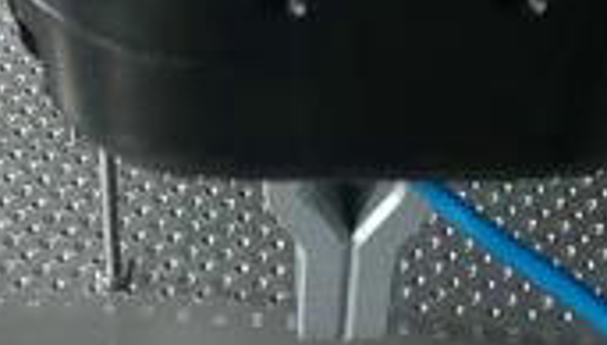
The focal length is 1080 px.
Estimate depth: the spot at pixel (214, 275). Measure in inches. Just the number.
23.5
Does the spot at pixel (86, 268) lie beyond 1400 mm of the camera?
No.
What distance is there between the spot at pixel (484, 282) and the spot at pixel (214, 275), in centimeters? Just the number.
15.3
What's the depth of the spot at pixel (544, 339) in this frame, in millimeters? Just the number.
587
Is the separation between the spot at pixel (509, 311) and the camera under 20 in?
No.
